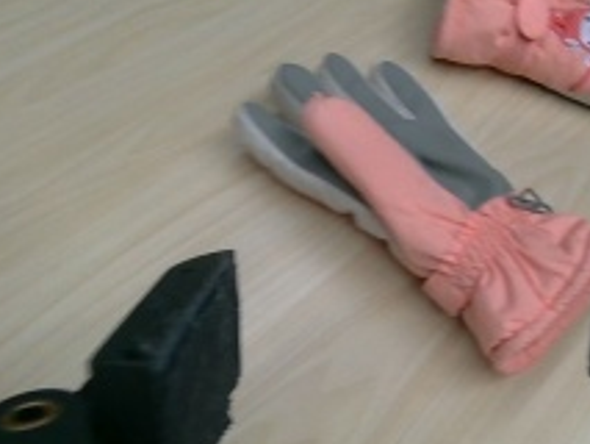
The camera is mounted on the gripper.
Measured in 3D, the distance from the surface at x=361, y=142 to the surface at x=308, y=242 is 6.1 cm.
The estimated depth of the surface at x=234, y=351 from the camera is 9.8 cm.
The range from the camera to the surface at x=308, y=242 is 32.5 cm.
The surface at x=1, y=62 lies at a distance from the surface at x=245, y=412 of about 25.8 cm.
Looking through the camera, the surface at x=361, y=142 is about 30.1 cm away.
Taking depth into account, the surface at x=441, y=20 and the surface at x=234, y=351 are 35.2 cm apart.
